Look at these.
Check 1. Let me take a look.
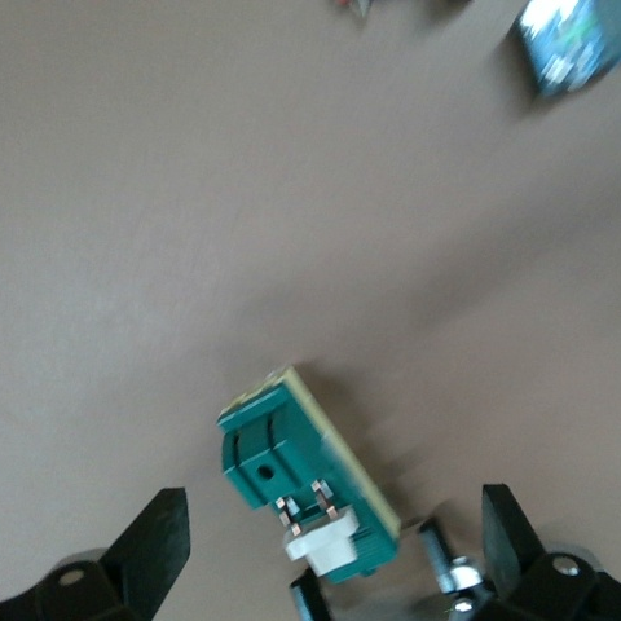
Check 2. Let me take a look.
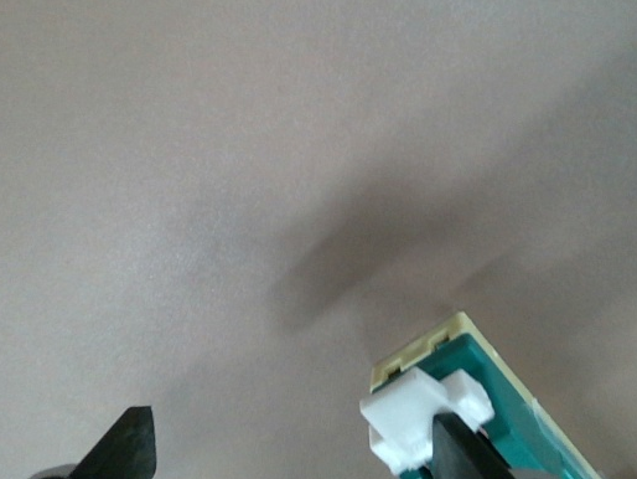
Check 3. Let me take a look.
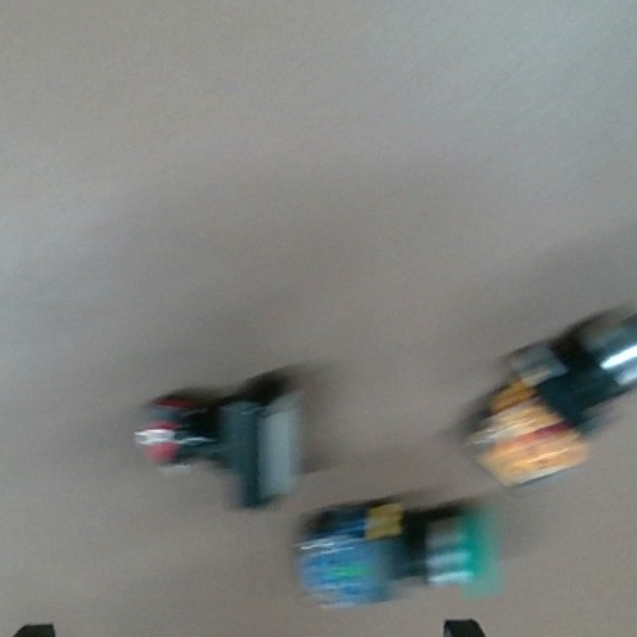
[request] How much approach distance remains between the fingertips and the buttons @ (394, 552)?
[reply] 109 mm
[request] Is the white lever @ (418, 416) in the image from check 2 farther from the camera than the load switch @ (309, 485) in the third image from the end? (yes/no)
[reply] No
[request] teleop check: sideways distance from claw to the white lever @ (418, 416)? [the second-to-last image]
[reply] 38 mm right
